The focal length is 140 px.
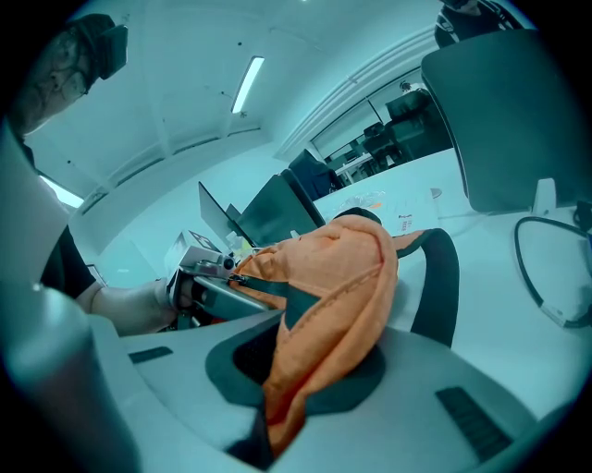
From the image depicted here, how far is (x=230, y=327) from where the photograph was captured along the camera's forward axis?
0.224 ft

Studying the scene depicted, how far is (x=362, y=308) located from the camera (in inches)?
2.59

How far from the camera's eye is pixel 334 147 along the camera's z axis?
288.5cm

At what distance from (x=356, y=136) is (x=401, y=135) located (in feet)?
7.587

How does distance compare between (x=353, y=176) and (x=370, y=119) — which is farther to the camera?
(x=353, y=176)

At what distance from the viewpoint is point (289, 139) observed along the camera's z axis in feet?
8.969

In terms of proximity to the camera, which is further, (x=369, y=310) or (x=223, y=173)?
(x=223, y=173)

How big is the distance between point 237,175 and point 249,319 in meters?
3.208

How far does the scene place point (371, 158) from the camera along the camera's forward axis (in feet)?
6.536

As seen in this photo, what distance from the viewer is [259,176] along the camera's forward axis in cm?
292.2

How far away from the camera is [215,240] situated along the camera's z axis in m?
2.328

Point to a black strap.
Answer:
[440,277]

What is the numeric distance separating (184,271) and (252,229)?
68.6cm

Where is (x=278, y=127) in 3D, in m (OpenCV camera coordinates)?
(-0.484, -2.724, 2.841)

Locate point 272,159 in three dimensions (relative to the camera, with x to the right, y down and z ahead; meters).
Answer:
(-0.653, -1.978, 3.151)

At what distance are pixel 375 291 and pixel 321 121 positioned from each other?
11.209 ft

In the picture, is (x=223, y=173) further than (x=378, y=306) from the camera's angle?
Yes

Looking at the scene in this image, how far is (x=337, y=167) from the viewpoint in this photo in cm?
298.3
